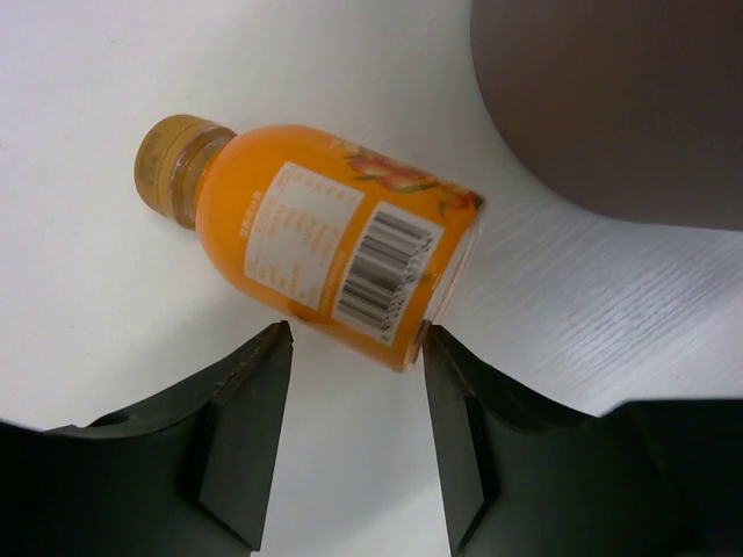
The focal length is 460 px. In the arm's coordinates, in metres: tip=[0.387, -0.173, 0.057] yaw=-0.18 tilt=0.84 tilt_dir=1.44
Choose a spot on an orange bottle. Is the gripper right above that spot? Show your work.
Orange bottle: pixel (315, 238)
Going straight down, the gripper lands at: (355, 335)
Error right in the picture ≈ -0.008 m
Error up in the picture ≈ 0.030 m
Picture right, in the arm's axes = (cos(yaw), sin(yaw)) = (cos(-0.18), sin(-0.18)) = (0.984, -0.179)
Picture up, in the arm's axes = (-sin(yaw), cos(yaw)) = (0.179, 0.984)
Move = error right * picture right + error up * picture up = -0.008 * (0.984, -0.179) + 0.030 * (0.179, 0.984) = (-0.003, 0.031) m
New position = tip + move = (0.387, -0.173) + (-0.003, 0.031) = (0.384, -0.142) m
Distance to move = sqrt((-0.003)^2 + 0.031^2) = 0.031 m
Lined up (within 0.02 m)? 0.031 >= 0.02, so no
